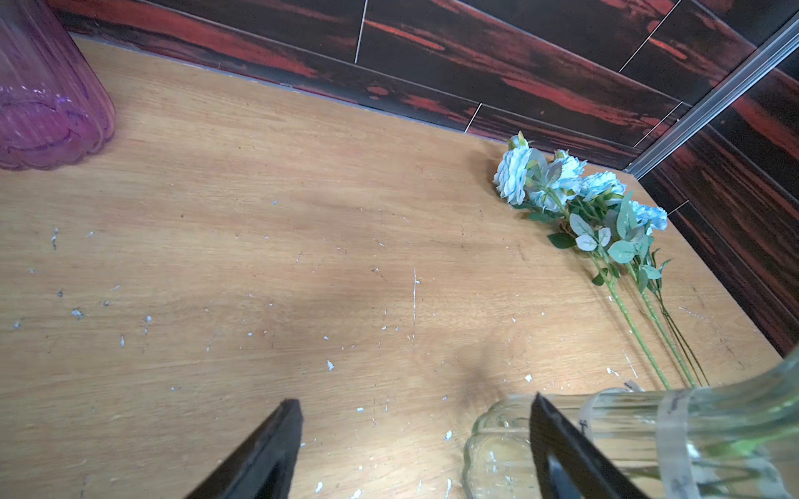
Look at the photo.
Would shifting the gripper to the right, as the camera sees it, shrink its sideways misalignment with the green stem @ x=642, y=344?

yes

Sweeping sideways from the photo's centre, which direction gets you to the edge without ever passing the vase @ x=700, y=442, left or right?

left

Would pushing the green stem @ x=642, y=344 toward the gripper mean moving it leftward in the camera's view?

yes

